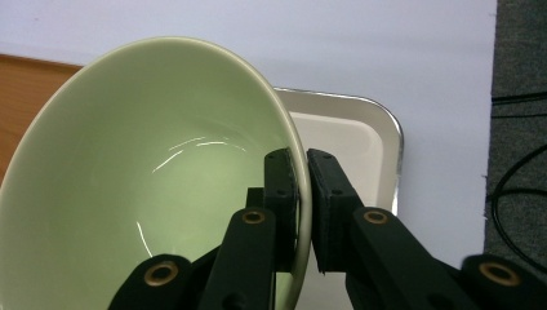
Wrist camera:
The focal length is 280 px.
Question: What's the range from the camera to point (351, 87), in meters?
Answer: Estimated at 0.202m.

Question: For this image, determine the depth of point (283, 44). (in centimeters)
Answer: Estimated at 22.9cm.

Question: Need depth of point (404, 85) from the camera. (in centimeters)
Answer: Somewhere near 19.5cm.

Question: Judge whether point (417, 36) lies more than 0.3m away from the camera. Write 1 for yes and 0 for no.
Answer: 0

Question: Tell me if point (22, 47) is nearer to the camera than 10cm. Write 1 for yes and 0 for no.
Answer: 0

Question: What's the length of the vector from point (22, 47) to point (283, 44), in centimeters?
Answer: Just about 28.4cm.

